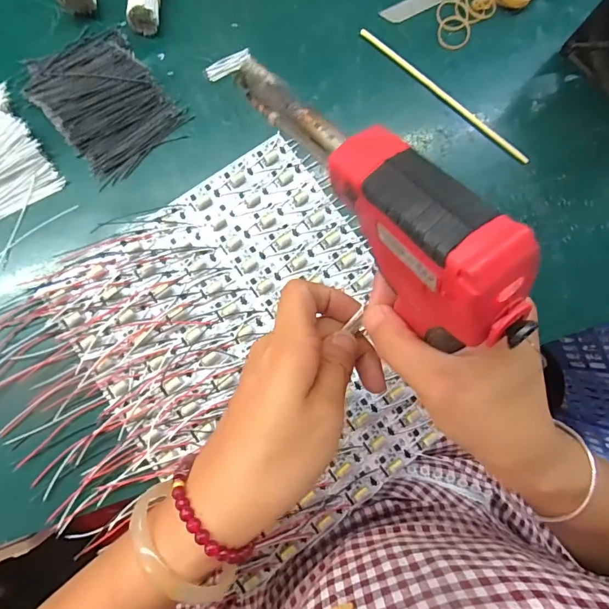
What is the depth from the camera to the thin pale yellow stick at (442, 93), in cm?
38.3
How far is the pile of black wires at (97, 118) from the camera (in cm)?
36.5
